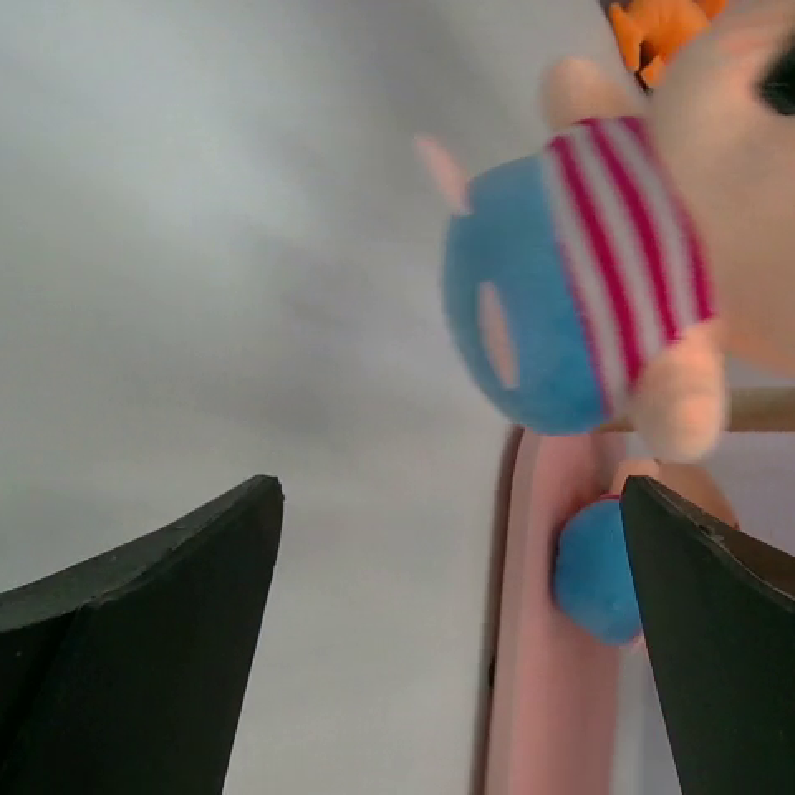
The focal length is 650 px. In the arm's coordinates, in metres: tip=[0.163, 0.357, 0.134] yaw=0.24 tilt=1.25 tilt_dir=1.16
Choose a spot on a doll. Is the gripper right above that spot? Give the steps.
Doll: pixel (600, 298)
Spot straight below the gripper: (115, 460)
Offset right in the image ≈ 0.040 m
Offset up in the image ≈ 0.048 m
Image right, in the arm's axes = (cos(yaw), sin(yaw)) = (cos(0.24), sin(0.24)) = (0.971, 0.238)
Image up, in the arm's axes = (-sin(yaw), cos(yaw)) = (-0.238, 0.971)
Move = offset right × image right + offset up × image up = 0.040 × (0.971, 0.238) + 0.048 × (-0.238, 0.971) = (0.027, 0.056) m
Target = tip + move = (0.163, 0.357) + (0.027, 0.056) = (0.190, 0.413) m
Distance to move = √(0.027² + 0.056²) = 0.062 m
Lined up (within 0.02 m)? 0.062 ≥ 0.02, so no
